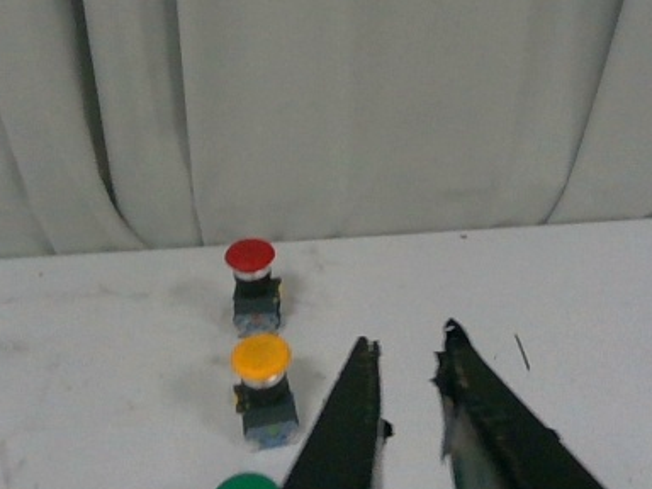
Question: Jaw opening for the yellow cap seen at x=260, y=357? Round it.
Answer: 4 centimeters or so.

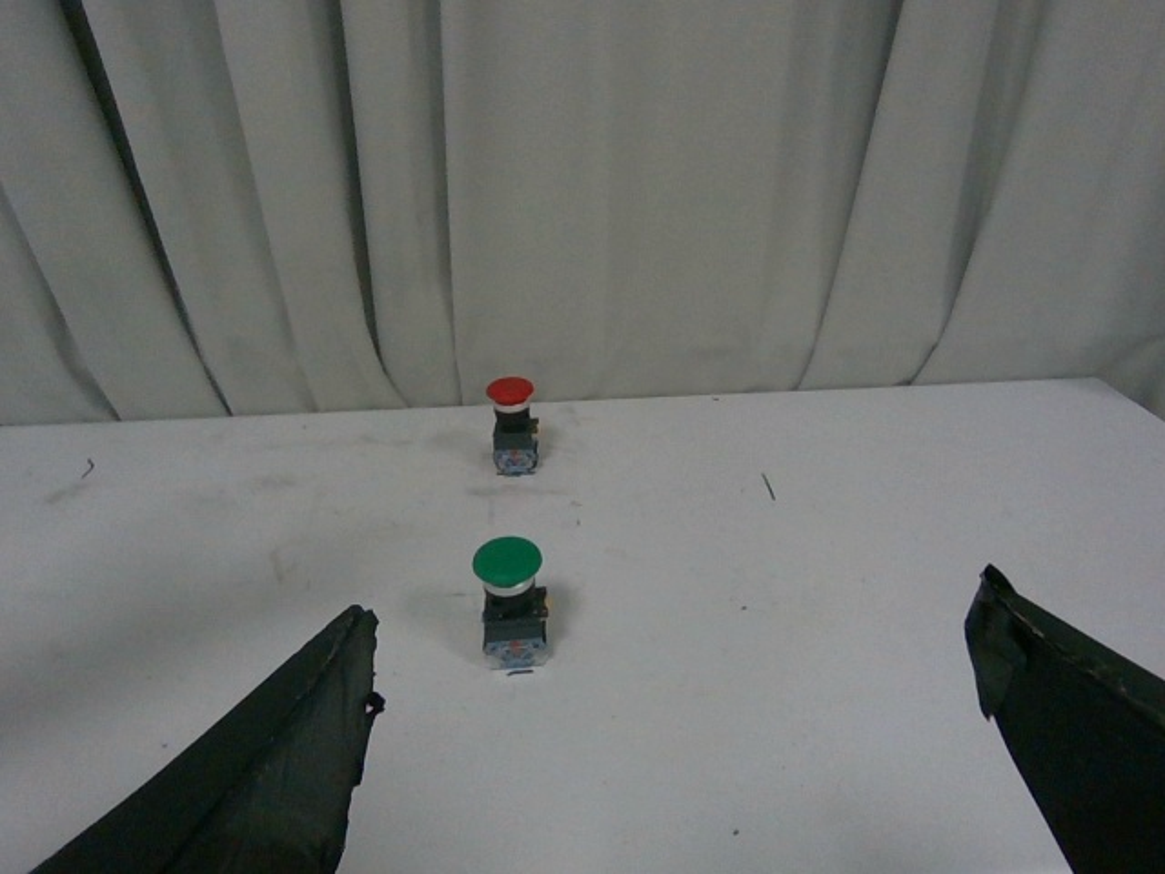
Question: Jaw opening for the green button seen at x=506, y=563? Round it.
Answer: 4 centimeters or so.

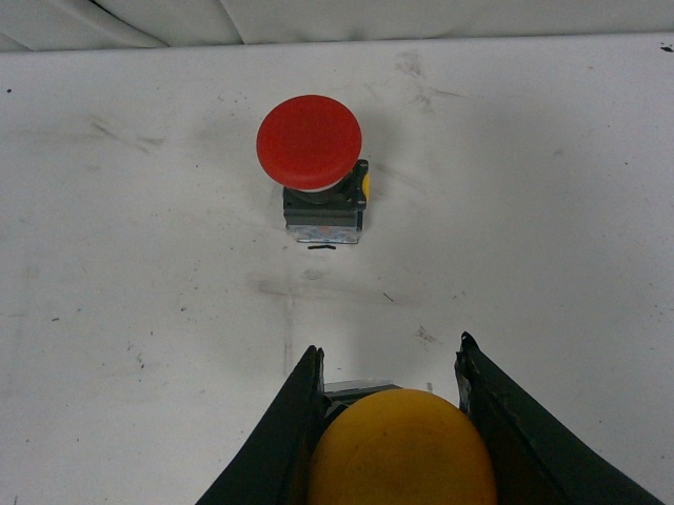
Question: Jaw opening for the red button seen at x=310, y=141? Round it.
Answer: 4 centimeters or so.

